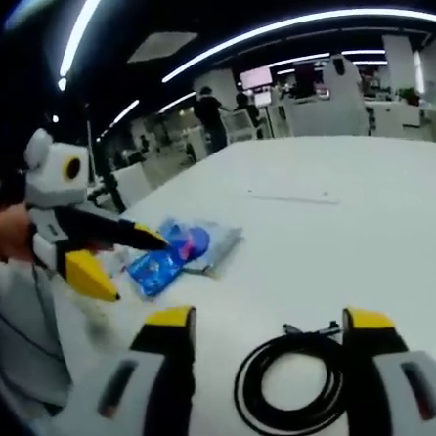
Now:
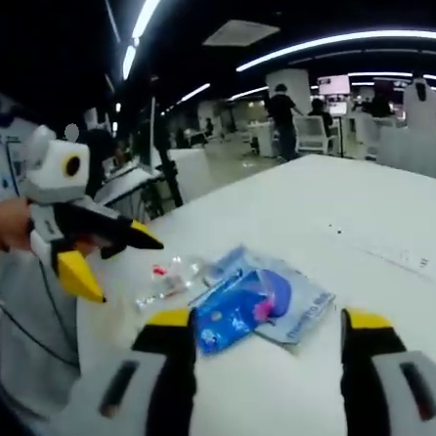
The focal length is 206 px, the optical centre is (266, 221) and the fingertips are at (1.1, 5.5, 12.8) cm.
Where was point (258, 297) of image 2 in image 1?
[182, 243]
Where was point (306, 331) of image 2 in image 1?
[221, 259]
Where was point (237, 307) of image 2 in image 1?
[168, 256]
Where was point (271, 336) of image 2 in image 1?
[194, 268]
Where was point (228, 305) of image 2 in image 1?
[161, 255]
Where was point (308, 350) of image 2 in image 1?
[225, 273]
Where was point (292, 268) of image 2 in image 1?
[210, 221]
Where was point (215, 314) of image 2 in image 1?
[153, 265]
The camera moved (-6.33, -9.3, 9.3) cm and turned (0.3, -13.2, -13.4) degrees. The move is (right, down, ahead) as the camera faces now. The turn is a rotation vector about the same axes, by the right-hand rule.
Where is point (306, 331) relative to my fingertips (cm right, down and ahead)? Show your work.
Same point in image 1: (221, 259)
Lens distortion: too large to triangulate
Depth ≈ 22.7 cm
Right of the camera ≈ 5.0 cm
Down from the camera ≈ 13.9 cm
Offset = (right, down, depth) − fingertips = (5.0, 13.9, 22.7) − (1.1, 5.5, 12.8) = (3.9, 8.4, 9.9) cm
Would the fingertips close on that exact spot? no
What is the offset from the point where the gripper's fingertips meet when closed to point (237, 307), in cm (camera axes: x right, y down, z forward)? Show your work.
Same point in image 1: (168, 256)
Lens distortion: too large to triangulate
Depth ≈ 27.4 cm
Right of the camera ≈ -4.3 cm
Down from the camera ≈ 12.4 cm
Offset = (right, down, depth) − fingertips = (-4.3, 12.4, 27.4) − (1.1, 5.5, 12.8) = (-5.4, 6.9, 14.6) cm
Would the fingertips close on that exact spot? no
